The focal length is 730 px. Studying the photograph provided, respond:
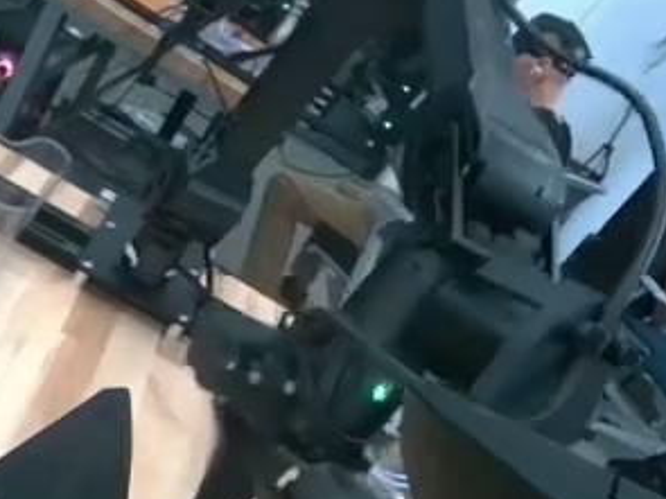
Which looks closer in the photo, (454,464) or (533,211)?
(454,464)

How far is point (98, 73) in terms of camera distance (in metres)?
2.946

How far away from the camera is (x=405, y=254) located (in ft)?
1.177

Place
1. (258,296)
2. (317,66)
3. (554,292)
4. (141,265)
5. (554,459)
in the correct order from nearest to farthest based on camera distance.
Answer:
(554,459)
(554,292)
(317,66)
(141,265)
(258,296)

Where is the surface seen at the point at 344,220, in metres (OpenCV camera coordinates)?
(0.026, -0.094, 2.452)

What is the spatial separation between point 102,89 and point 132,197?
2.423 metres

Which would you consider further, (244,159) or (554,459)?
(244,159)

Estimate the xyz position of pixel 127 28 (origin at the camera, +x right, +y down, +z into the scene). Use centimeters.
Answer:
(-54.3, -58.4, 189.6)

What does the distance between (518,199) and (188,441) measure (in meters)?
0.355

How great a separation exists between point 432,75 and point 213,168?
0.282m

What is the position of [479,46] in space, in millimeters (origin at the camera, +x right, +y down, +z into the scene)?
(77, -110, 424)

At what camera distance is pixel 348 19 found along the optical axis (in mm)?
570

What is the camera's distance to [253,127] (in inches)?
24.84

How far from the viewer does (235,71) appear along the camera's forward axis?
2032 millimetres

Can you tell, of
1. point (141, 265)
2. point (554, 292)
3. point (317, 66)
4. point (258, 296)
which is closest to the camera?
point (554, 292)

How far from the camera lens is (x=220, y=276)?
2.890 ft

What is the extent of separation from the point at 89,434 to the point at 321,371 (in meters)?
0.258

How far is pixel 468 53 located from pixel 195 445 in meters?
0.375

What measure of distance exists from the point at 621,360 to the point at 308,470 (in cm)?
14.2

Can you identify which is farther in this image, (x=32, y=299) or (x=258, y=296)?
(x=258, y=296)

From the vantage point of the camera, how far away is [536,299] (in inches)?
12.69

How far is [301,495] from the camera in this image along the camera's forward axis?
12.32 inches

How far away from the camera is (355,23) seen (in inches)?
22.52
